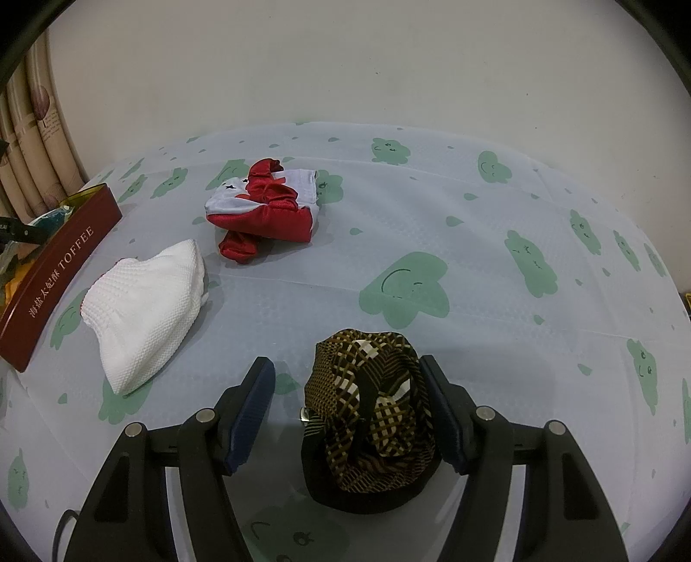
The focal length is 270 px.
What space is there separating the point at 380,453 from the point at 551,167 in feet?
1.397

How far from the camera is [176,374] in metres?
0.122

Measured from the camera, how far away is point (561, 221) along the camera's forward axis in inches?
7.78

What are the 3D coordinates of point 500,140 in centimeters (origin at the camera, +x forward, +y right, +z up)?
(27.9, 22.1, 21.5)

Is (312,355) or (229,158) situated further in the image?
(229,158)

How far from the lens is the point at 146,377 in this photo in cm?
11.6

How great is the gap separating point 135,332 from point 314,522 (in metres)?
0.129

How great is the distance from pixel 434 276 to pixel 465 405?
0.310 ft

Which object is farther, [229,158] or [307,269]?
[229,158]

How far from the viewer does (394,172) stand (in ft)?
0.779

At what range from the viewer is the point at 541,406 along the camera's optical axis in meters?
0.103

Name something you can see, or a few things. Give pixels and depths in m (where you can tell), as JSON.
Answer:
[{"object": "plain off-white wall", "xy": [346, 61]}, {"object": "pale blue tablecloth", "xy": [475, 242], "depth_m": 0.176}]

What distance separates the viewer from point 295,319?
142mm

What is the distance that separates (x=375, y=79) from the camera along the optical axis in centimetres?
26.9

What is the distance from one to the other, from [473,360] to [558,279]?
11.0cm

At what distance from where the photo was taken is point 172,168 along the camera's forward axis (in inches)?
11.75

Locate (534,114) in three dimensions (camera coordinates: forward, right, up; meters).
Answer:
(0.228, 0.261, 0.245)

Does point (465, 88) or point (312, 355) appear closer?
point (312, 355)
